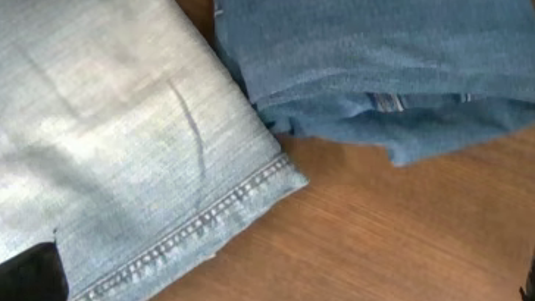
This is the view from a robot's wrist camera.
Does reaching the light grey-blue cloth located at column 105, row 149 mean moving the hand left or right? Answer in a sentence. With respect to the fingers, the light grey-blue cloth located at column 105, row 149 is located on the left.
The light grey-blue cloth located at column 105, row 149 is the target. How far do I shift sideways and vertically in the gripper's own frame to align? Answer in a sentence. It's 10.9 cm left and 7.0 cm down in the gripper's frame.
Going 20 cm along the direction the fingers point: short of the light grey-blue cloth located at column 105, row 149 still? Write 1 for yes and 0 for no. 0
